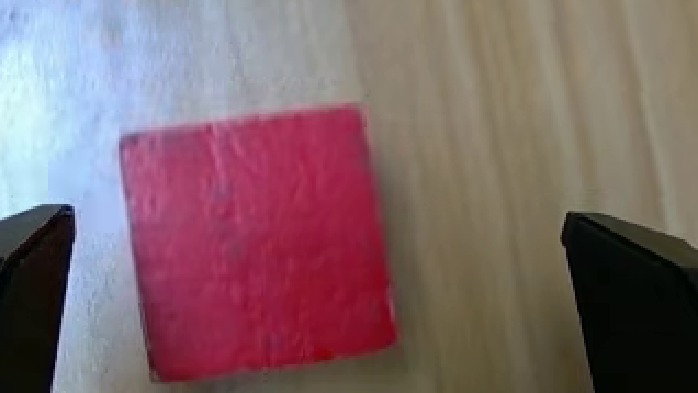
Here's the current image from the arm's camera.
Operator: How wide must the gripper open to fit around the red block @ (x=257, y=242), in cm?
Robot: 4.0 centimeters.
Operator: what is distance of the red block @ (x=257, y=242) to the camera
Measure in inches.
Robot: 5.4 inches.
